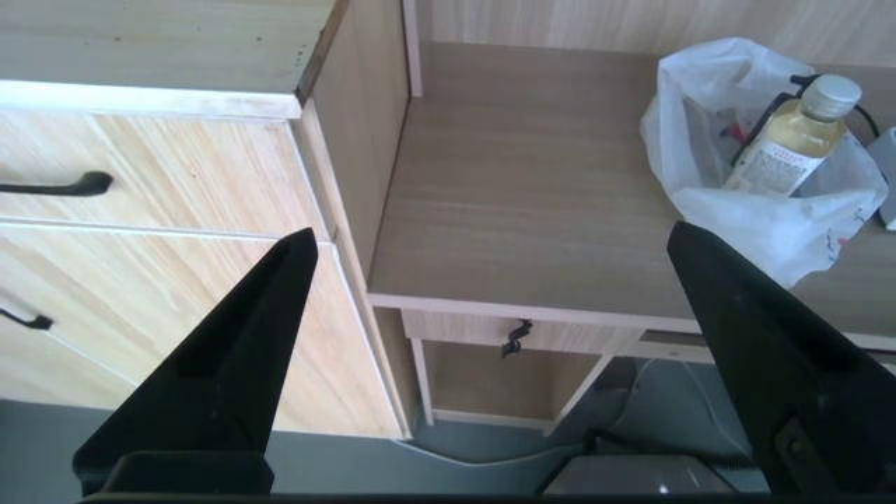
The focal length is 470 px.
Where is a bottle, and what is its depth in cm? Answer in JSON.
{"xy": [804, 130], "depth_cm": 43.9}
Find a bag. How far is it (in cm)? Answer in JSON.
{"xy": [723, 77], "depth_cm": 59.3}
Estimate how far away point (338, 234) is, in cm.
41.0
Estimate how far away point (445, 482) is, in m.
1.062
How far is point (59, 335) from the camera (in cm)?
65.5
